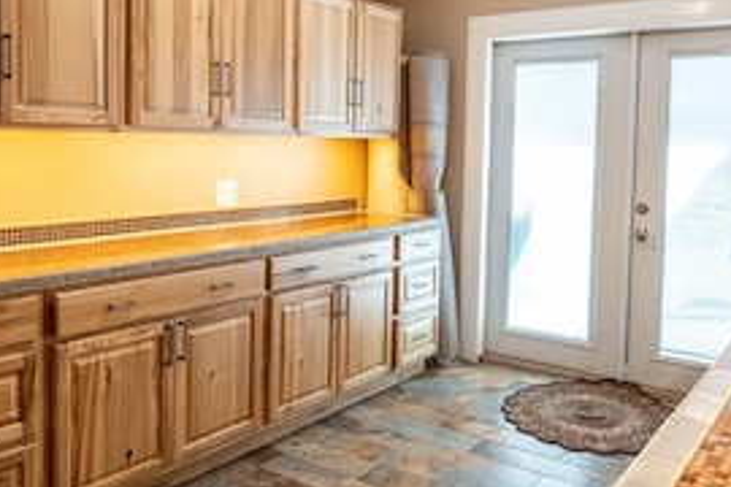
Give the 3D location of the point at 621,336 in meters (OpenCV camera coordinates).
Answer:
(1.43, 0.51, 4.02)

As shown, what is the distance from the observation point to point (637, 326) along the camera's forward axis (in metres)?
3.97

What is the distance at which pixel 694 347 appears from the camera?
3815mm

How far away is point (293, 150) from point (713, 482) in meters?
3.31

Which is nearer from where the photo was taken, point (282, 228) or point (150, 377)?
point (150, 377)

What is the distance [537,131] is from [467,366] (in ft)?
4.81

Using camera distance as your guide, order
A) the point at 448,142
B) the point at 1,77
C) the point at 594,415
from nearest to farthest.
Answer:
the point at 1,77 < the point at 594,415 < the point at 448,142

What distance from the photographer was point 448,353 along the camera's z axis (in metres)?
4.42

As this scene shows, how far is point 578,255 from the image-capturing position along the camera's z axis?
164 inches

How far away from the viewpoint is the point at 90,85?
8.83 ft

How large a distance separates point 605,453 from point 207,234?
2.04 metres

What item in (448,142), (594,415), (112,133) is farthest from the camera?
(448,142)

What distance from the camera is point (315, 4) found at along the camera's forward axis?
3.52 metres

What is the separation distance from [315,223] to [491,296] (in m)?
1.24

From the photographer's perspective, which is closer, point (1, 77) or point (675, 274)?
point (1, 77)

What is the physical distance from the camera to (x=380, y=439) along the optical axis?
3.39 m

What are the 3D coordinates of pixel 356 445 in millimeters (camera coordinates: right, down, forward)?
(-28, 879, 3328)

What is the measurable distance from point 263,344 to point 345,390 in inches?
25.1

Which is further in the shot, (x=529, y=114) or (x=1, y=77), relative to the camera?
(x=529, y=114)

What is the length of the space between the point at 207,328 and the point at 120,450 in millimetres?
515

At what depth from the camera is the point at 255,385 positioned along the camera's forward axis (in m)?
3.14

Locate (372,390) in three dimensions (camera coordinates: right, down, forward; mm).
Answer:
(51, 753, 3884)

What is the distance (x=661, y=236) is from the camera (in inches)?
150
